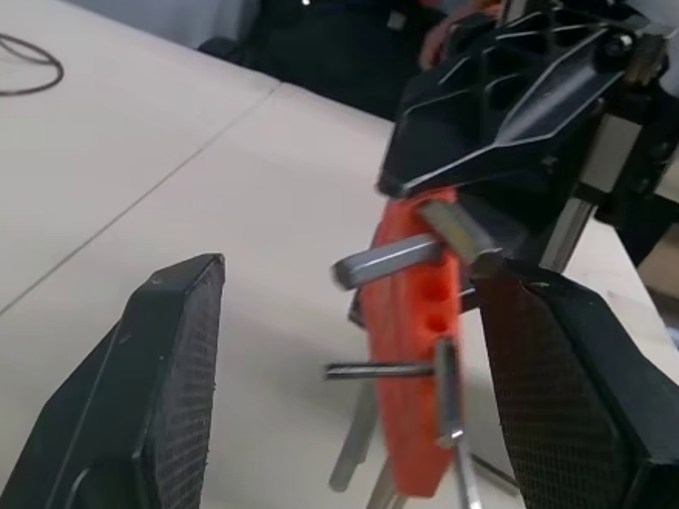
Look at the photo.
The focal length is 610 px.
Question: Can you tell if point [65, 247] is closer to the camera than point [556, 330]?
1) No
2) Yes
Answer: 1) No

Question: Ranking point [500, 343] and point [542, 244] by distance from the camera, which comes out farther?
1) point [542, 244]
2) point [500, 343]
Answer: 1) point [542, 244]

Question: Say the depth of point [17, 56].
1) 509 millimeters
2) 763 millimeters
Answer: 1) 509 millimeters

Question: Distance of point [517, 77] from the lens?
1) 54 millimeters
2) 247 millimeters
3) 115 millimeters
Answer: 3) 115 millimeters

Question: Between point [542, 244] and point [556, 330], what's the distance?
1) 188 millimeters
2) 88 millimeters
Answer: 2) 88 millimeters

